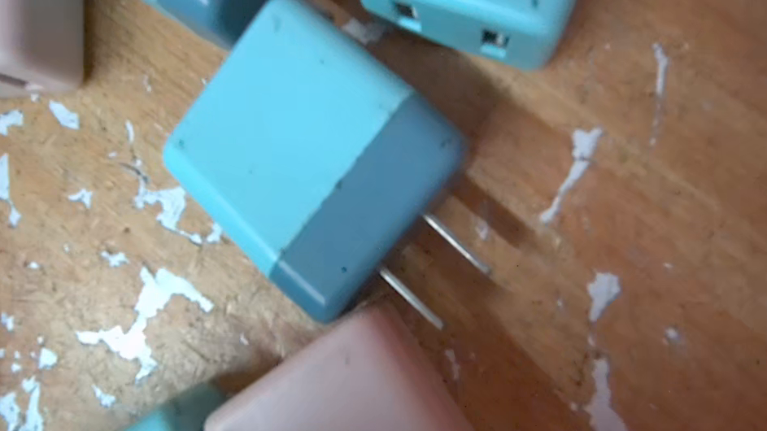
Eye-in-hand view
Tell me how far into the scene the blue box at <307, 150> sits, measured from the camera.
Around 3.8 inches.
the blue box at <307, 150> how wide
Around 1.7 inches.
